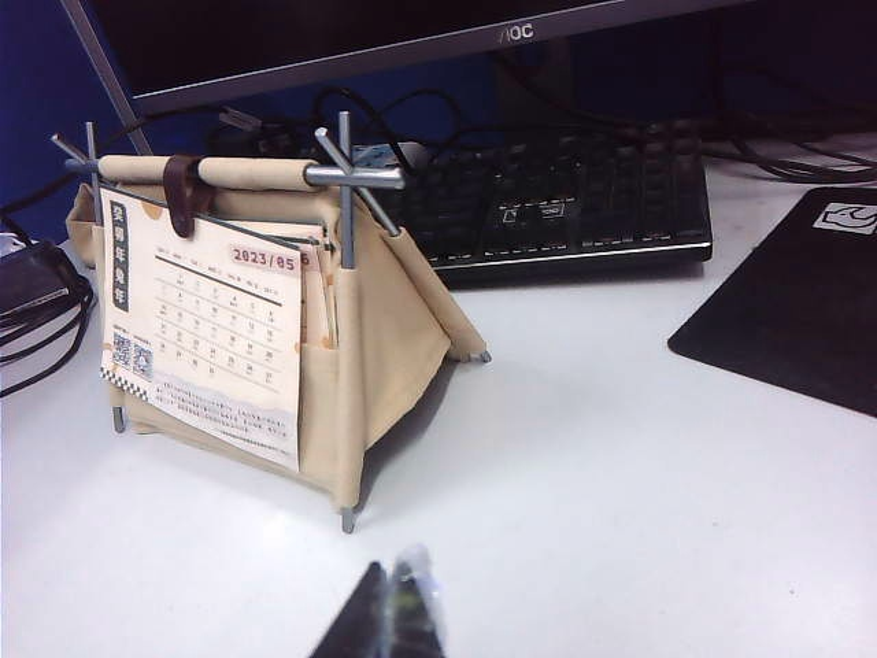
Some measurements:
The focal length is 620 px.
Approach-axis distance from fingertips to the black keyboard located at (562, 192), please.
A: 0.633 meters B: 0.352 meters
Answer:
B: 0.352 meters
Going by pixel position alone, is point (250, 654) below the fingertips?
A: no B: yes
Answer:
B: yes
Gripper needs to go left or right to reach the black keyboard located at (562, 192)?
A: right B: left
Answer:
A: right
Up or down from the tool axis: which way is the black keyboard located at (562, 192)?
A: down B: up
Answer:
A: down
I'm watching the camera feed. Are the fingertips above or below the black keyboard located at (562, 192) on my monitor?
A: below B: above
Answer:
A: below
